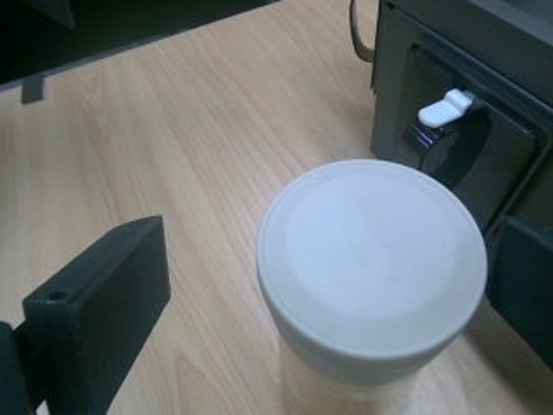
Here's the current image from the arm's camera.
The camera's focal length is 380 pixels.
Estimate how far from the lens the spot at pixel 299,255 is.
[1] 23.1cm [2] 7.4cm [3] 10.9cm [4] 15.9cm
3

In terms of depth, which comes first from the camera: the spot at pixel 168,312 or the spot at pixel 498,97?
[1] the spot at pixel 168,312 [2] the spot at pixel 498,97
2

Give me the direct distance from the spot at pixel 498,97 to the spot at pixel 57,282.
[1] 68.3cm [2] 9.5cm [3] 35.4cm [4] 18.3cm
4

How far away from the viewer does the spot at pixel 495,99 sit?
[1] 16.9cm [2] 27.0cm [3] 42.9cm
1

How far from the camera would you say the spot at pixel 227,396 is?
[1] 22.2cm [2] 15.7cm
1

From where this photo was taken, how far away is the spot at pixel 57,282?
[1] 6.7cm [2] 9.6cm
1

